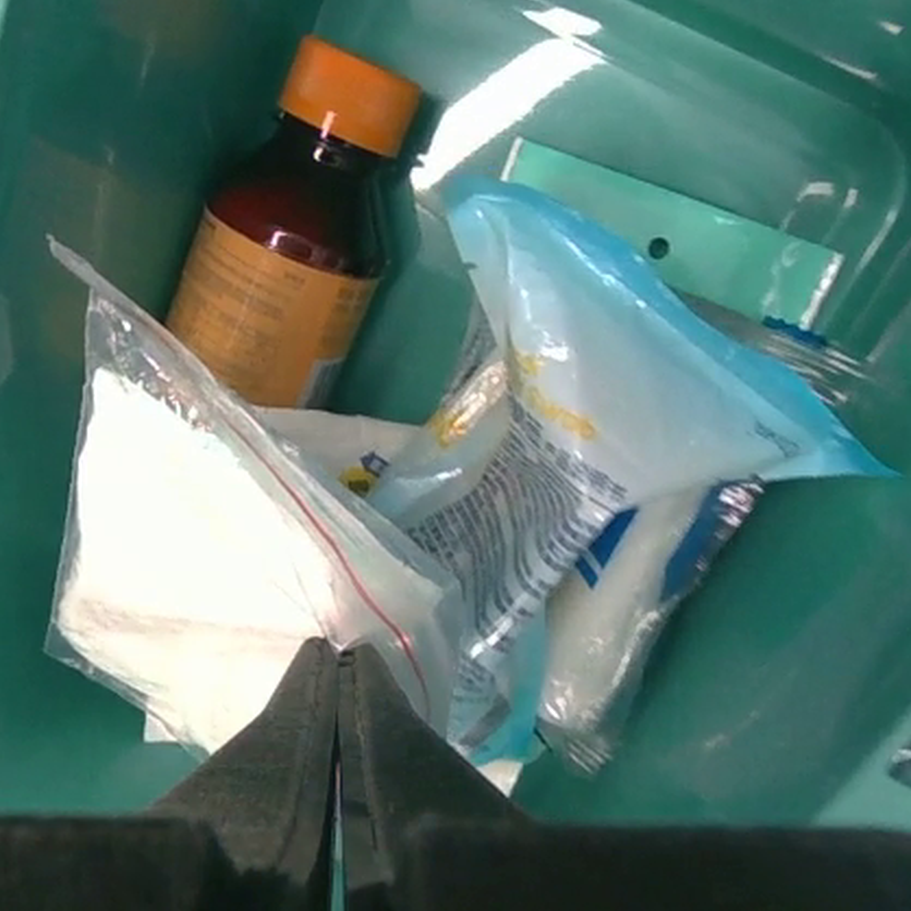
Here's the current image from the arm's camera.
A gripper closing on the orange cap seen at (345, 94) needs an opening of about 16 millimetres.
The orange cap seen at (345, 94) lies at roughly 194 millimetres from the camera.
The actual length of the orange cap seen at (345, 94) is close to 27 millimetres.
